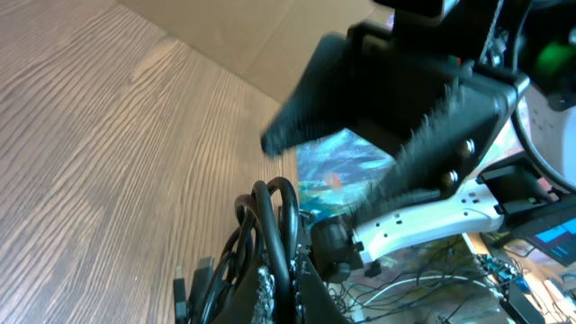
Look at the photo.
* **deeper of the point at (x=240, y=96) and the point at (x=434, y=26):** The point at (x=240, y=96).
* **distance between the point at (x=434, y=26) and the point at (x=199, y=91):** 62.8 centimetres.
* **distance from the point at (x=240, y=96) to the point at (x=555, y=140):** 66.2 centimetres.
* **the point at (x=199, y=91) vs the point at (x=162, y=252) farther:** The point at (x=199, y=91).
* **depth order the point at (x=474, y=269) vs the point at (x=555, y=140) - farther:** The point at (x=474, y=269).
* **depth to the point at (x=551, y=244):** 132.8 centimetres.
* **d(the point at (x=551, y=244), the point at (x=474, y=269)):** 46.2 centimetres.
